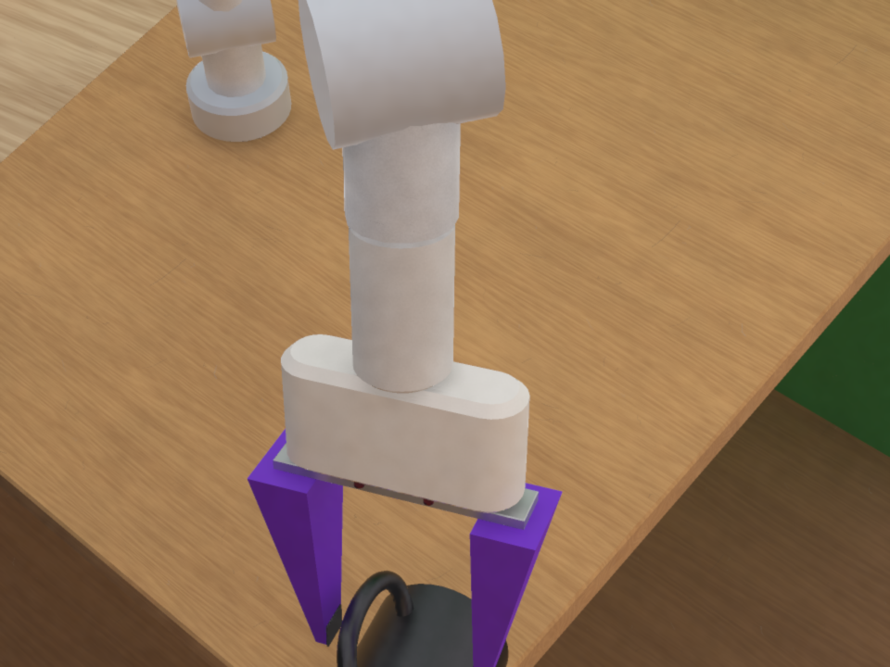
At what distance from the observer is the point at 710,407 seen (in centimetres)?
92.8

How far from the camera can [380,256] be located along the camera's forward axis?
22.06 inches

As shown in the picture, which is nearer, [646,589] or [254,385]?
[254,385]

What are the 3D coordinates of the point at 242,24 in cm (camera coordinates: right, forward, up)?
(-14.8, 102.4, 22.6)

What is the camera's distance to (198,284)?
39.64 inches

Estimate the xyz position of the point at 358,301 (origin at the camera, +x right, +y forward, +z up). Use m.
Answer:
(-0.036, 0.581, 0.013)

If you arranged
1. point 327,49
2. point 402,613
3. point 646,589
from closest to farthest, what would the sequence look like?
point 327,49, point 402,613, point 646,589

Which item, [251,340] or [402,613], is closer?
[402,613]

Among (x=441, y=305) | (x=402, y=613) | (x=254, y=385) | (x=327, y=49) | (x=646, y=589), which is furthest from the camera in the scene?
(x=646, y=589)

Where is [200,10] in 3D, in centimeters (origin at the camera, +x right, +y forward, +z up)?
(-17.7, 101.3, 23.4)

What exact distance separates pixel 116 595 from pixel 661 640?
0.703 m

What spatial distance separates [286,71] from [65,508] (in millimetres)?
400

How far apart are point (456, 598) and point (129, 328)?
356mm

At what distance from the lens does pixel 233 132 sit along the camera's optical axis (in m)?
1.087

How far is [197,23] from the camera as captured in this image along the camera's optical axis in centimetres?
101.4

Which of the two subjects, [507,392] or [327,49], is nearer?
[327,49]

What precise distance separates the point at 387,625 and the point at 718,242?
426 millimetres

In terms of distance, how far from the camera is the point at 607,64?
3.768 ft

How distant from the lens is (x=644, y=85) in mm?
1131

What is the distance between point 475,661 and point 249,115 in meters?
0.540

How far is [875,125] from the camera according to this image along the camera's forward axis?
3.594 ft

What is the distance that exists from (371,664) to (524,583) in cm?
11.9

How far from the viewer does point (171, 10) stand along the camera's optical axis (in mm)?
1205
